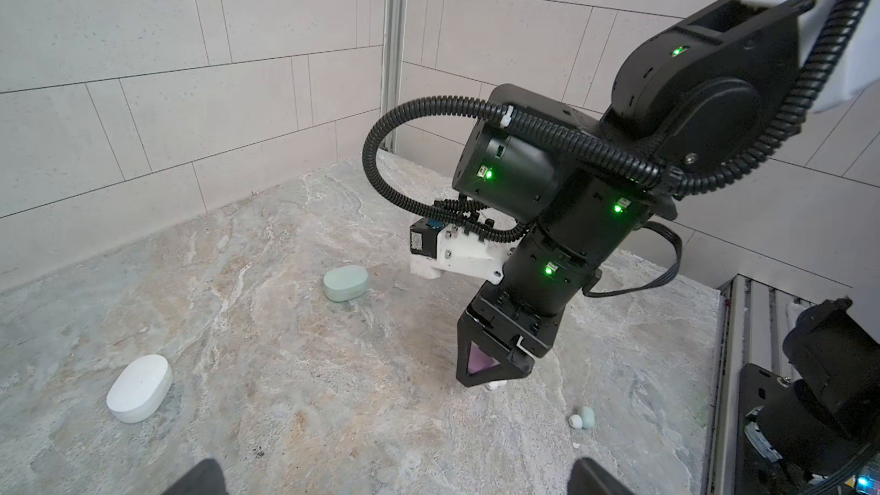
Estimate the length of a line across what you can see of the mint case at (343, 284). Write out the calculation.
Physical size ≈ 5.8 cm
Opposite edges: (323, 289), (368, 278)
Size in pixels = √((368 − 323)² + (289 − 278)²) = 46 px
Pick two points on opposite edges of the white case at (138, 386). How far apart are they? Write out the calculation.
Physical size ≈ 4.6 cm
Opposite edges: (120, 374), (162, 402)
Size in pixels = √((162 − 120)² + (402 − 374)²) = 50 px
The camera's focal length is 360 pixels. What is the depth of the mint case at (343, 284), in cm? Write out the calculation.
Distance from the camera = focal length × physical size ÷ size in pixels = 360 × 5.8 ÷ 46 = 45.4 cm
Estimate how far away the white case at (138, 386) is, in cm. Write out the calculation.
Distance from the camera = focal length × physical size ÷ size in pixels = 360 × 4.6 ÷ 50 = 33.1 cm
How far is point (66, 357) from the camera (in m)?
0.358
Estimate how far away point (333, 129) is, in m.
0.776
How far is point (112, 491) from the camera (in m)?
0.275
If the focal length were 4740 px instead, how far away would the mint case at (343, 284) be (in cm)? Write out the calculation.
Distance from the camera = focal length × physical size ÷ size in pixels = 4740 × 5.8 ÷ 46 = 597.7 cm
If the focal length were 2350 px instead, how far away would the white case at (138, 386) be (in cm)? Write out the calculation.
Distance from the camera = focal length × physical size ÷ size in pixels = 2350 × 4.6 ÷ 50 = 216.2 cm
